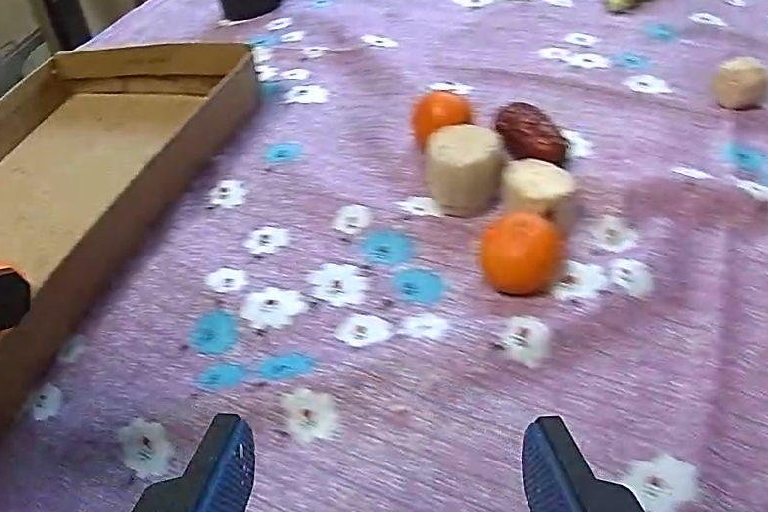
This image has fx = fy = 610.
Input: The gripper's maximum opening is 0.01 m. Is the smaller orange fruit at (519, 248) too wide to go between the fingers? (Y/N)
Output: Y
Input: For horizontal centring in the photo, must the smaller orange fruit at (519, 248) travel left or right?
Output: left
